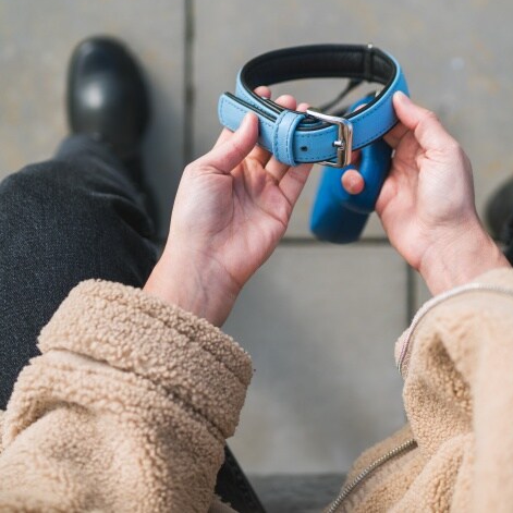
Give me the width of the silver buckle, please. Measure in m.
Looks like 0.033 metres.
Looking at this photo, what's the depth of the silver buckle? Measure in m.
Depth: 0.730 metres.
Compute the norm of the vector from the silver buckle @ column 341, row 138 to the blue dog collar @ column 314, row 123. Measure in m.
Around 0.022 metres, point to point.
